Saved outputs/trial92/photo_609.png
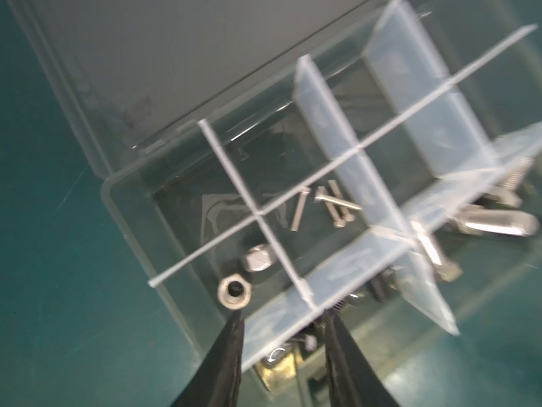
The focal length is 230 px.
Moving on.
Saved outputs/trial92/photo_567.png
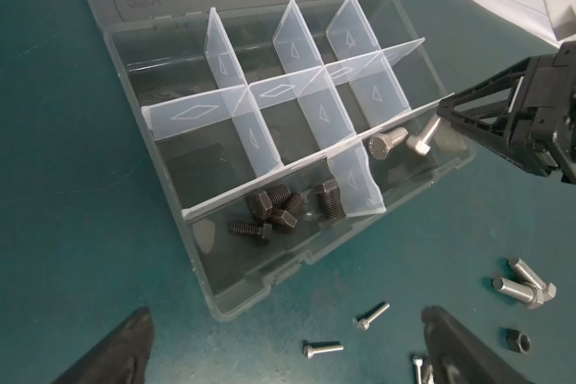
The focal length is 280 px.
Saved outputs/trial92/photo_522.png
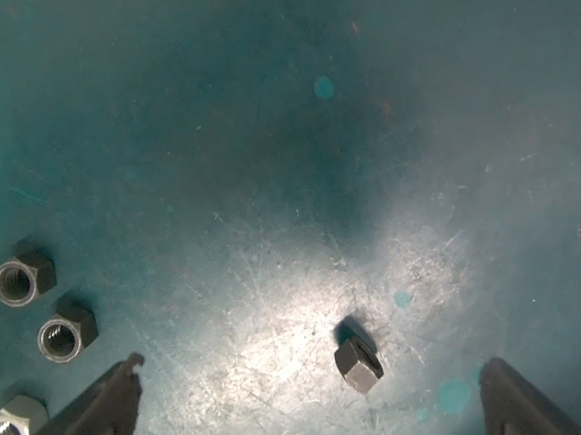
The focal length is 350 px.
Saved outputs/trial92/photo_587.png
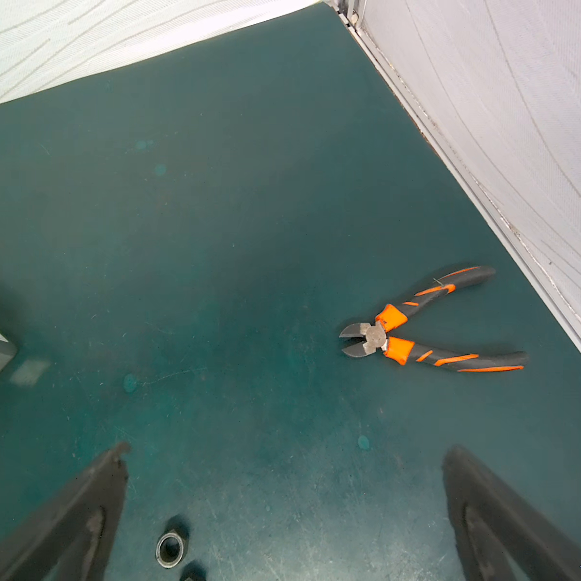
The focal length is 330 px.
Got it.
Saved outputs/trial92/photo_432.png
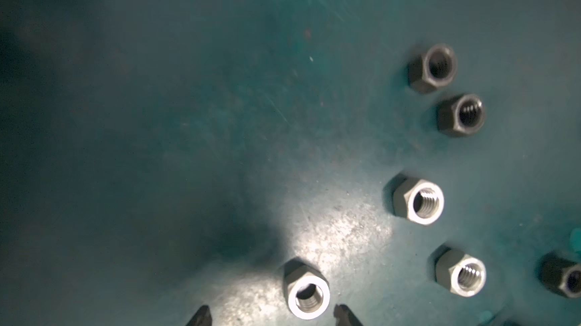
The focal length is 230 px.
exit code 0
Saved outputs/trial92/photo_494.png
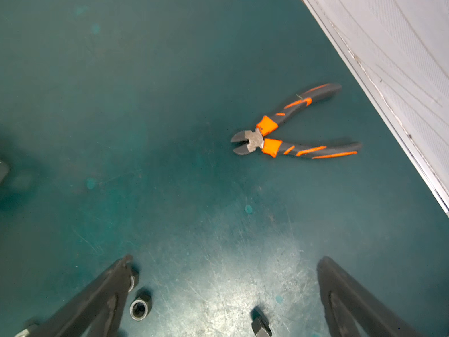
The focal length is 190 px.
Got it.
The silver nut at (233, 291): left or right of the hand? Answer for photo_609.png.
left
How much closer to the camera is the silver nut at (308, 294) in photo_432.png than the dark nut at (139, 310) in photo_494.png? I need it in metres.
0.096
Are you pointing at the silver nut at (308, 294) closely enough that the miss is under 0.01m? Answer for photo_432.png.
nope
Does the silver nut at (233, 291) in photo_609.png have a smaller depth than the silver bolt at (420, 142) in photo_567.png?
yep
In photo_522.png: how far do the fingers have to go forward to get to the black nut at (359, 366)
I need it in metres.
0.042
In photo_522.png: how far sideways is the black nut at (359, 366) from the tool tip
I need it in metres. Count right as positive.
+0.023
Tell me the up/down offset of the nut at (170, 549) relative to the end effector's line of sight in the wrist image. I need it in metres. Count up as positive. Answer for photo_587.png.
-0.200
